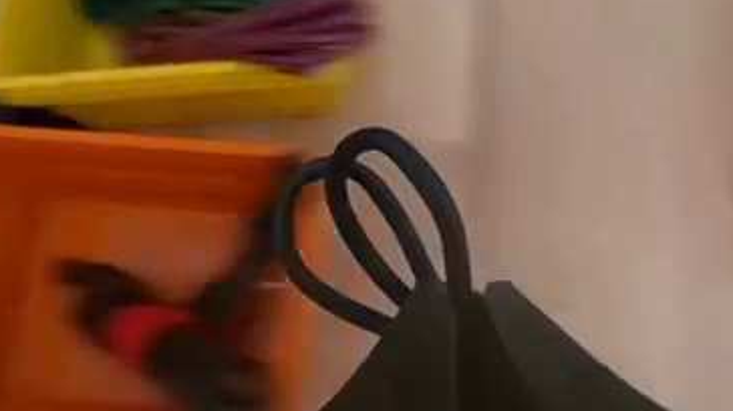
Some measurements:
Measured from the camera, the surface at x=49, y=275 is 0.295 m away.
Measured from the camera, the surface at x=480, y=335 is 0.085 m away.
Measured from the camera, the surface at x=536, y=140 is 0.302 m away.
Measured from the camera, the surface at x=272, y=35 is 0.232 m away.
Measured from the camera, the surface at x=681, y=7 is 0.310 m away.
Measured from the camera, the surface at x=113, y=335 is 0.255 m away.
